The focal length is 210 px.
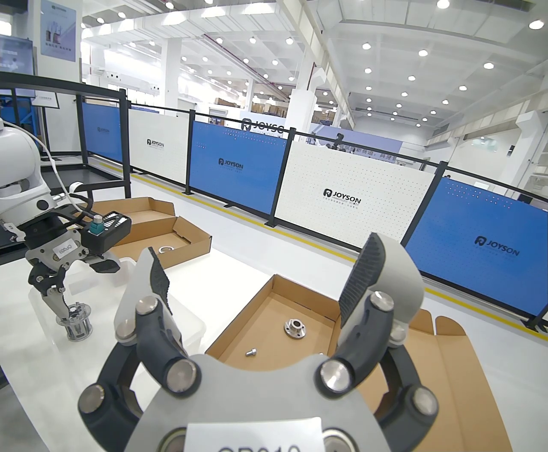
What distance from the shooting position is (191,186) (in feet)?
6.609

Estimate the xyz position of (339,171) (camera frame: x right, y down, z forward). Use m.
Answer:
(0.486, -0.327, 1.403)

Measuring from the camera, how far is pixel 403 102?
4862 mm

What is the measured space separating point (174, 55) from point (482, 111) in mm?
6366

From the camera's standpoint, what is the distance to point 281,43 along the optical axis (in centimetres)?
355.6

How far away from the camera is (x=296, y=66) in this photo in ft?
14.203

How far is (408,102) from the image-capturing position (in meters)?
4.774

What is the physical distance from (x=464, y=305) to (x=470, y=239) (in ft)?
2.030

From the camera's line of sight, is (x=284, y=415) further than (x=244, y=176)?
No

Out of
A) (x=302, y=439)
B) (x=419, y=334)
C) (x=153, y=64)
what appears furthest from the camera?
(x=153, y=64)

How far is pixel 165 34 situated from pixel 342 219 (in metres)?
4.668

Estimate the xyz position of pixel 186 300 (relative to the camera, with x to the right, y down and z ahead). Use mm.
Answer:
(-207, 205, 521)

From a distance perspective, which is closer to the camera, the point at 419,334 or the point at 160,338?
the point at 160,338

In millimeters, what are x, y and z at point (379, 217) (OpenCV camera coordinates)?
(747, -11, 1374)

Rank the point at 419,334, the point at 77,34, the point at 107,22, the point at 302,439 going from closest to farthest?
the point at 302,439
the point at 419,334
the point at 77,34
the point at 107,22

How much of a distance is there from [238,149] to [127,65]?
5.079 metres

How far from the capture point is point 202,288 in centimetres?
56.7

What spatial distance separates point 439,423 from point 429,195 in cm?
126.1

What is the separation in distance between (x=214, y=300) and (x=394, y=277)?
532mm

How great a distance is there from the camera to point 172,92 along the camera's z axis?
4188 mm

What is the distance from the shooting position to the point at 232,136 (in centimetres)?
168.6

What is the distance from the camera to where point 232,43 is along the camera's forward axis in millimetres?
3947
